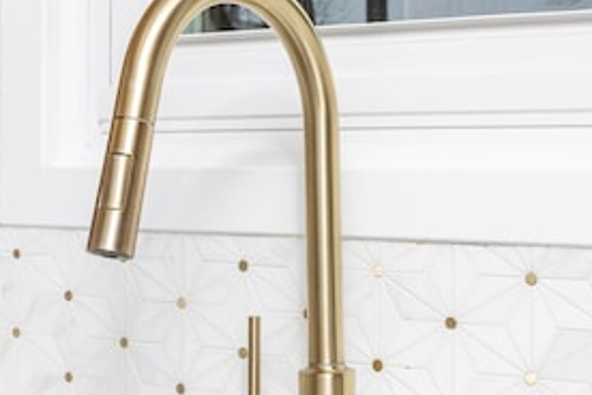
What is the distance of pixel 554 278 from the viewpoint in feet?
2.93

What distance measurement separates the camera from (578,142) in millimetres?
912

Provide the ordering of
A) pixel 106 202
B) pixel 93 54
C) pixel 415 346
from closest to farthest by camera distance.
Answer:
pixel 106 202 → pixel 415 346 → pixel 93 54

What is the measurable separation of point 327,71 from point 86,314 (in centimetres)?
35

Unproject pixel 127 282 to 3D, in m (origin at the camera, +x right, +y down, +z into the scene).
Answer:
(-0.15, 0.07, 1.09)

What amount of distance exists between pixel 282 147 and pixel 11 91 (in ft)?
0.94

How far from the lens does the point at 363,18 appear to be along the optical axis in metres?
1.03

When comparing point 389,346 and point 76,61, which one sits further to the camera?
point 76,61

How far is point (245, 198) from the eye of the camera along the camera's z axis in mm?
1023

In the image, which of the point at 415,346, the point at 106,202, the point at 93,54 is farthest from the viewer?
the point at 93,54

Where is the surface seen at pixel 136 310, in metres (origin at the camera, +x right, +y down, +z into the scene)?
(-0.14, 0.10, 1.08)

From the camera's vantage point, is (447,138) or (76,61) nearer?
(447,138)

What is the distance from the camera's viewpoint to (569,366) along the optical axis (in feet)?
2.92

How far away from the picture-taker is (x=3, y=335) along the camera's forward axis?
3.81 ft

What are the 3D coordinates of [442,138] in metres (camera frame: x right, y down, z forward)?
(0.12, -0.05, 0.97)

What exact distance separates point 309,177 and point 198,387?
25cm

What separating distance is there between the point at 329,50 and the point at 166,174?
0.18 metres

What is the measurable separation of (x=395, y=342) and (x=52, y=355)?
0.35 meters

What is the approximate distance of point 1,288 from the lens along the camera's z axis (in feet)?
3.82

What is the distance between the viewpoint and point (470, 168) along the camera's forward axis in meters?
0.93

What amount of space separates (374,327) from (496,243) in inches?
4.8

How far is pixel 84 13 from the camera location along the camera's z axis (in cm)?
115

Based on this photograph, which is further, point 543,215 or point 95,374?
point 95,374
